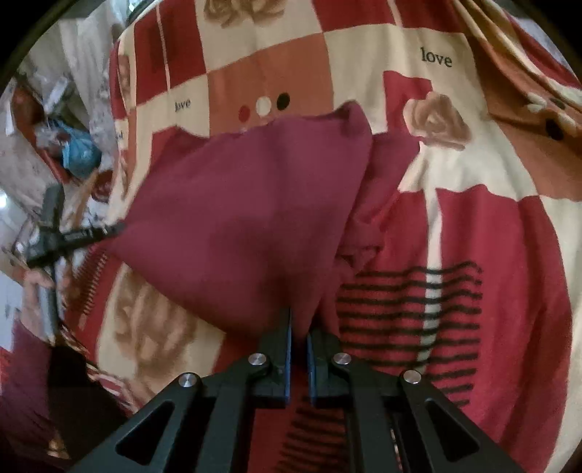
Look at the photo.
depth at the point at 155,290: 207 millimeters
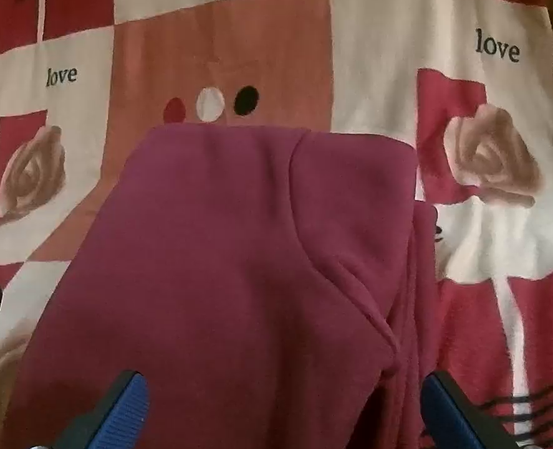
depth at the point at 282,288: 152 millimeters
